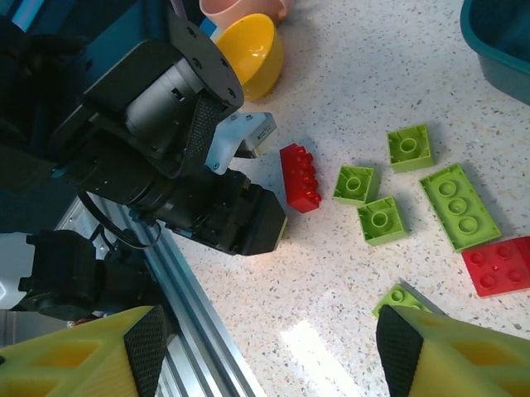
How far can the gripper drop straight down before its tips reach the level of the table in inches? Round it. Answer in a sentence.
The fingertips are 8 inches off the table.

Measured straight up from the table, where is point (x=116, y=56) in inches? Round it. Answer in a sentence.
Relative to the table, the height of point (x=116, y=56) is 9 inches.

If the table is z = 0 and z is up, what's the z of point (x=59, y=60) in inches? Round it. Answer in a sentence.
Point (x=59, y=60) is 9 inches above the table.

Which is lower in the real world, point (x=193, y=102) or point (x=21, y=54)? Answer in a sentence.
The one that's lower is point (x=193, y=102).

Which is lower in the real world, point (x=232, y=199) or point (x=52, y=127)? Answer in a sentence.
The one that's lower is point (x=232, y=199).

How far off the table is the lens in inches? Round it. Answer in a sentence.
The camera is 11 inches above the table.

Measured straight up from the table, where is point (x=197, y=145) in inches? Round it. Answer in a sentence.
Relative to the table, the height of point (x=197, y=145) is 7 inches.

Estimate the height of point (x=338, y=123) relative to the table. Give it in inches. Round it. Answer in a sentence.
Measured up from the table, point (x=338, y=123) is at 0 inches.

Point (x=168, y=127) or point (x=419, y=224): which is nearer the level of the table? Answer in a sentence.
The one that's lower is point (x=419, y=224).

